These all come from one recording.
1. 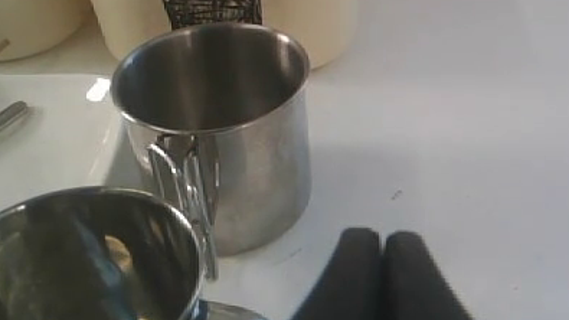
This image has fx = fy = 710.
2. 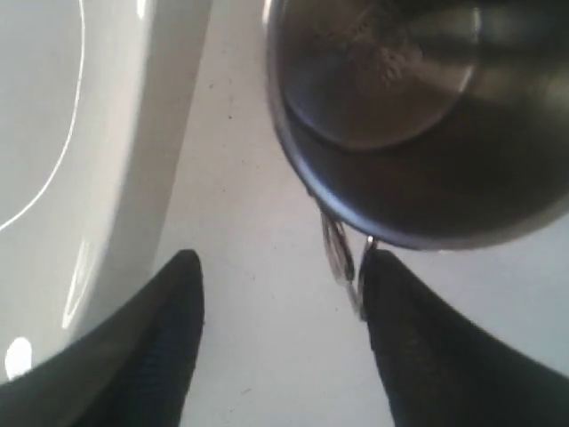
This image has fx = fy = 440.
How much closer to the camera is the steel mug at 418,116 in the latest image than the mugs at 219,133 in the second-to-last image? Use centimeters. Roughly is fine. 15 cm
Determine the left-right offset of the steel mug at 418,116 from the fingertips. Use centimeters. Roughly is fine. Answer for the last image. right: 5 cm
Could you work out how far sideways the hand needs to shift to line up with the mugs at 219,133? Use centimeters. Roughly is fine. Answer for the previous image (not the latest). left: 7 cm
